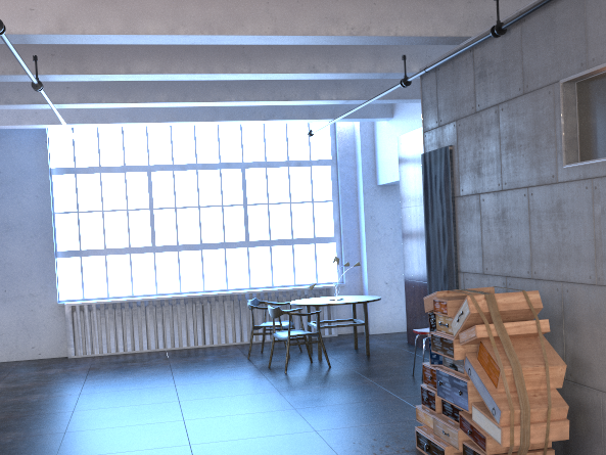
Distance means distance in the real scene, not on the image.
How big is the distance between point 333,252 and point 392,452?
8619 mm

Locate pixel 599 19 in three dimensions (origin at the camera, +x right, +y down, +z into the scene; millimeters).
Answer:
(1851, -1299, 5583)

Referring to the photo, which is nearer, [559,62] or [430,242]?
[559,62]

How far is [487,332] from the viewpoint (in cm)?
577

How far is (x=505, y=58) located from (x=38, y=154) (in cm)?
951

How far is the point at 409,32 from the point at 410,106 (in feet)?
16.6

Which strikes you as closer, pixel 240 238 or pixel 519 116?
pixel 519 116

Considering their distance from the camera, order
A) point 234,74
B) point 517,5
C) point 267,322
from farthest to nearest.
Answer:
point 267,322, point 234,74, point 517,5

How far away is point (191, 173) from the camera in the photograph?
49.8 ft

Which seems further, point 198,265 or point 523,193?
point 198,265

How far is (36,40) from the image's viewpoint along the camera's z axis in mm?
7741

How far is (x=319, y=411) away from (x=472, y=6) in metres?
4.12

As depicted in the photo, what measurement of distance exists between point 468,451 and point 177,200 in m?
9.75

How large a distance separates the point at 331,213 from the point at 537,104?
30.0 ft

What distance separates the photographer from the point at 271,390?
10.3 metres

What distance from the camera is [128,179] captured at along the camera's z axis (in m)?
15.0

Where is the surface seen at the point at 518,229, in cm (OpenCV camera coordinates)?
(168, 1, 694)

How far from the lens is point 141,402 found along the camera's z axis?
33.1ft

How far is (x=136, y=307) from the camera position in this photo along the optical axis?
14.6 m

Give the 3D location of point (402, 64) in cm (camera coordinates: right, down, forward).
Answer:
(109, -178, 995)

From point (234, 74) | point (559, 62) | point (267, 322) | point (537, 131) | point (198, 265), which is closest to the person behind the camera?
point (559, 62)

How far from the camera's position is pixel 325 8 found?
7.94 metres

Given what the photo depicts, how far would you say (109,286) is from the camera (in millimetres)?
14923
